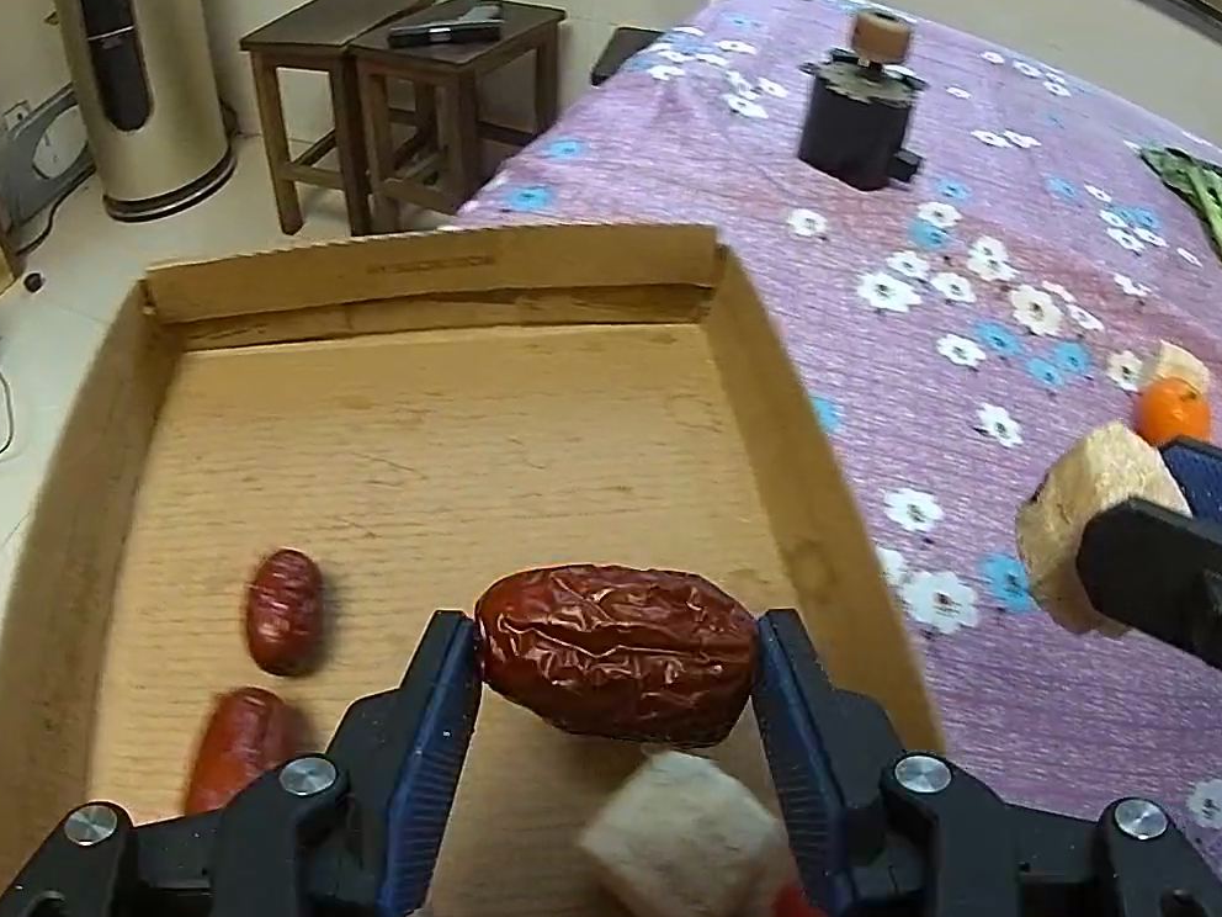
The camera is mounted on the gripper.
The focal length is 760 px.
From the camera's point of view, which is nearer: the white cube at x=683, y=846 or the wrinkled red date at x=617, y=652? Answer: wrinkled red date
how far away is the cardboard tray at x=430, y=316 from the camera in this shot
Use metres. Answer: 0.254
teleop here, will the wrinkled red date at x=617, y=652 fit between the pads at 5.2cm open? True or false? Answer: True.
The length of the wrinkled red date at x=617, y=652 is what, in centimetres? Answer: 4.1
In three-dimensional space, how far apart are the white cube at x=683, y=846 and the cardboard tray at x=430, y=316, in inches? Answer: 7.4
